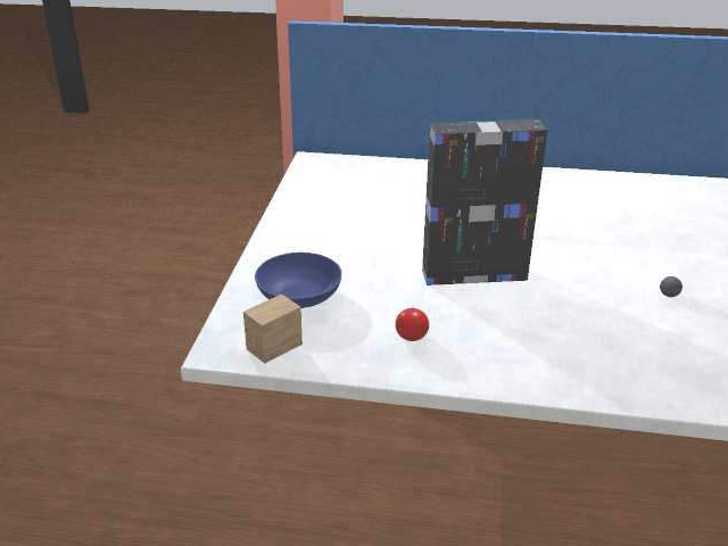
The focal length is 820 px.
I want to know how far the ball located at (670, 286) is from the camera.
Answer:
1.57m
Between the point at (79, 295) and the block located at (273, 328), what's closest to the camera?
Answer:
the block located at (273, 328)
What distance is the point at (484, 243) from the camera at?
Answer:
1.58m
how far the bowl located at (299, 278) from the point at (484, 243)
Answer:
0.36m
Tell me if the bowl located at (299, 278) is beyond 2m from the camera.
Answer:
no
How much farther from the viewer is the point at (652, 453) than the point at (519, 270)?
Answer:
0.53m
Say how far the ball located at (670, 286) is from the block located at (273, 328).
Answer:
0.75m
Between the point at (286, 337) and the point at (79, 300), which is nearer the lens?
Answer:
the point at (286, 337)
